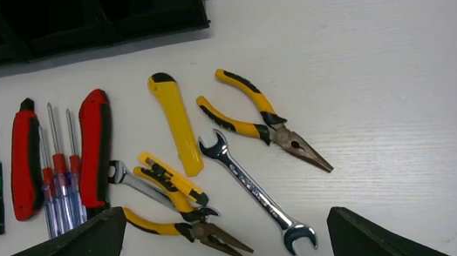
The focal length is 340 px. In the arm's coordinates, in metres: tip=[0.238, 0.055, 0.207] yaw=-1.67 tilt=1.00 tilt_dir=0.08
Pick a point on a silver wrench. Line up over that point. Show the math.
Silver wrench: pixel (293, 229)
Spot straight below the gripper: (282, 210)
Error right in the picture ≈ 0.011 m
Error up in the picture ≈ -0.020 m
Picture right, in the arm's axes = (cos(yaw), sin(yaw)) = (cos(-1.67), sin(-1.67)) = (-0.099, -0.995)
Picture up, in the arm's axes = (-sin(yaw), cos(yaw)) = (0.995, -0.099)
Move = error right * picture right + error up * picture up = 0.011 * (-0.099, -0.995) + (-0.020) * (0.995, -0.099) = (-0.021, -0.009) m
Goal = tip + move = (0.238, 0.055) + (-0.021, -0.009) = (0.217, 0.046) m
Distance to move = sqrt((-0.021)^2 + (-0.009)^2) = 0.023 m
Lined up to begin with (within 0.02 m)? 0.023 >= 0.02, so no
